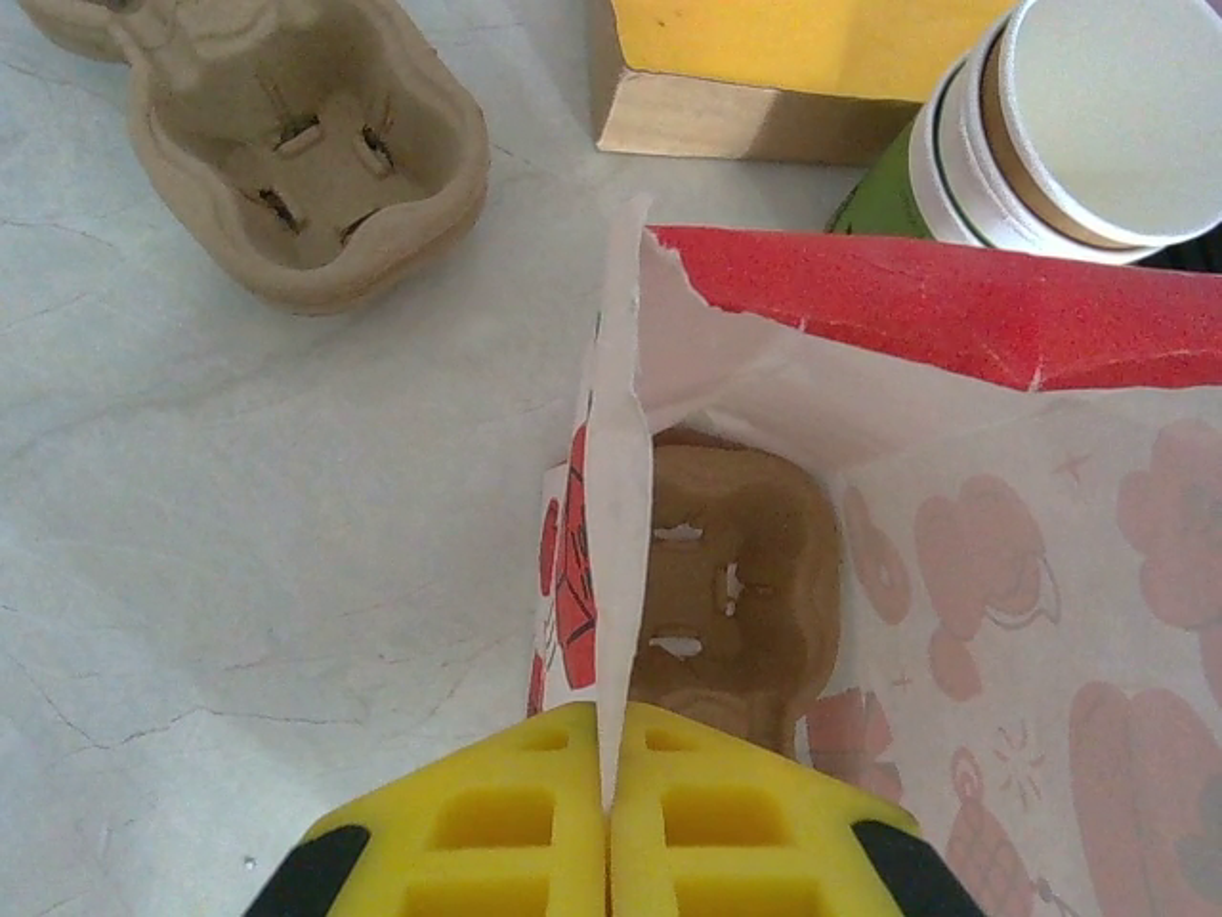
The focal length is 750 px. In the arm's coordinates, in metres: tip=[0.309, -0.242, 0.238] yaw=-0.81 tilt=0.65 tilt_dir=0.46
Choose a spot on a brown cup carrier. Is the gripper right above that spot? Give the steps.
Brown cup carrier: pixel (736, 574)
Spot straight below the gripper: (483, 631)
Error right in the picture ≈ 0.094 m
Error up in the picture ≈ 0.023 m
Picture right, in the arm's axes = (cos(yaw), sin(yaw)) = (cos(-0.81), sin(-0.81)) = (0.689, -0.724)
Picture up, in the arm's axes = (-sin(yaw), cos(yaw)) = (0.724, 0.689)
Move = error right × picture right + error up × picture up = 0.094 × (0.689, -0.724) + 0.023 × (0.724, 0.689) = (0.081, -0.052) m
New position = tip + move = (0.309, -0.242) + (0.081, -0.052) = (0.390, -0.294) m
Length of the move = √(0.081² + (-0.052)²) = 0.096 m
Lined up (within 0.02 m)? 0.096 ≥ 0.02, so no
